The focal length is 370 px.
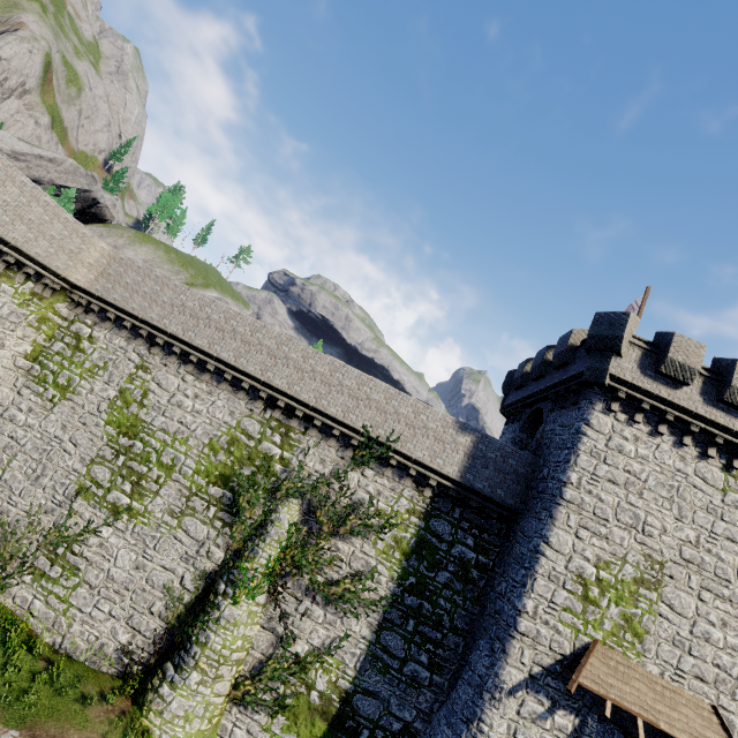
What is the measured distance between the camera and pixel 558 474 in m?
14.8

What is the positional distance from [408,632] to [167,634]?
10120 mm

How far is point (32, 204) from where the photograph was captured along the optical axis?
1566 cm

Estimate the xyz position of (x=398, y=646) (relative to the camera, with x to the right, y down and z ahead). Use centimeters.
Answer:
(123, 1163, 1548)

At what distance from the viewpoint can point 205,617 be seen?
14.9 m

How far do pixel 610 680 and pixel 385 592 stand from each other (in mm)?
8231

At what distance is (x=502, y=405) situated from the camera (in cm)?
2519

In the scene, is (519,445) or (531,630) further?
(519,445)

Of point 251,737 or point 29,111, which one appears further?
point 29,111

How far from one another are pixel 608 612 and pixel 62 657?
20.2 meters

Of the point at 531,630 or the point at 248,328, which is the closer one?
the point at 531,630

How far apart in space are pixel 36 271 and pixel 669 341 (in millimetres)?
28121

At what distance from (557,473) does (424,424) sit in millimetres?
5784

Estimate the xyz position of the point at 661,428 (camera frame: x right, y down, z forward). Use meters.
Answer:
(11.76, 2.39, 14.84)

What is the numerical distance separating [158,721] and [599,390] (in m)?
21.2

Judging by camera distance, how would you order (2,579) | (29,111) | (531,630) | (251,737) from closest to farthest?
(531,630) < (251,737) < (2,579) < (29,111)

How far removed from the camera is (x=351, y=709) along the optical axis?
1488 centimetres

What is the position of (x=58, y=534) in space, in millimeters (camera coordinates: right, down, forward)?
(-13646, 7266, 16203)

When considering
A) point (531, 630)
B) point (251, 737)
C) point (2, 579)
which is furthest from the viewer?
point (2, 579)

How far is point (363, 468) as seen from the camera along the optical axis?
56.8ft

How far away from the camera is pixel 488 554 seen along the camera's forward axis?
16438 millimetres

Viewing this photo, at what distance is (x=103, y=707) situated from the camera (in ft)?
43.9

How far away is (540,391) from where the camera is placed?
19734 millimetres
